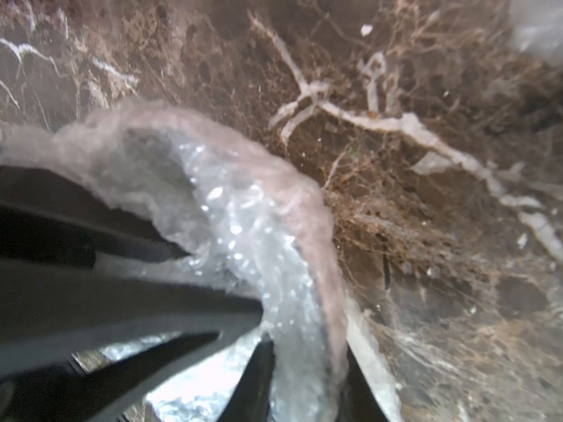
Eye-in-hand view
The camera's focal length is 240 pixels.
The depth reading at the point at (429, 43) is 8.1 cm.
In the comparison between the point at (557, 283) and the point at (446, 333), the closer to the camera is the point at (557, 283).
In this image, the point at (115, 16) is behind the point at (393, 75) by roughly 6.6 cm.
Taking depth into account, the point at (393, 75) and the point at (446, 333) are 10.6 cm apart.
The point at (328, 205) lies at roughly 11.4 cm from the camera.
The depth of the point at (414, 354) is 11.0 cm.
